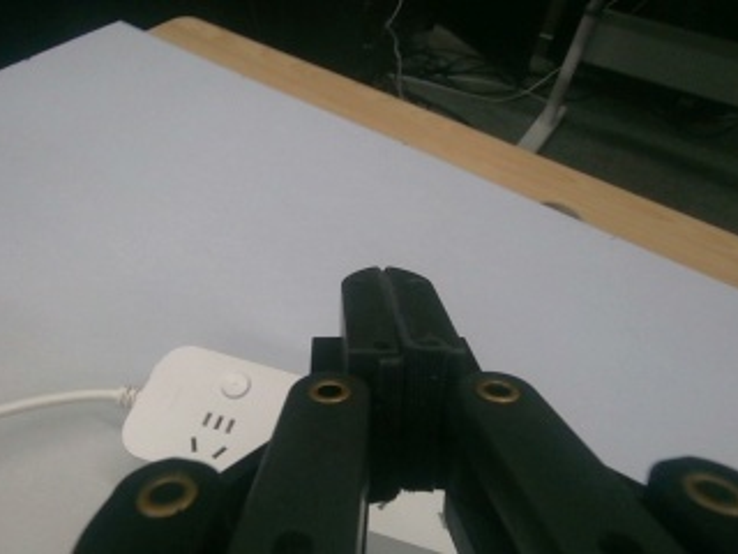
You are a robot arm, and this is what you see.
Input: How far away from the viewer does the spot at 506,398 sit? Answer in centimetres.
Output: ~7.1 centimetres
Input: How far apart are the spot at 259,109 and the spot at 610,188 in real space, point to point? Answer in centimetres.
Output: ~36.0 centimetres
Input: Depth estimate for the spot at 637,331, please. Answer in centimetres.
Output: ~37.6 centimetres
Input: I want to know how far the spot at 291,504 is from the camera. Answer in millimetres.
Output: ~51 millimetres
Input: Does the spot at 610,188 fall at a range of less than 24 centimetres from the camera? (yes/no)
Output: No
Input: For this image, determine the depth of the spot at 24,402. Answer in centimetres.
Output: ~25.5 centimetres
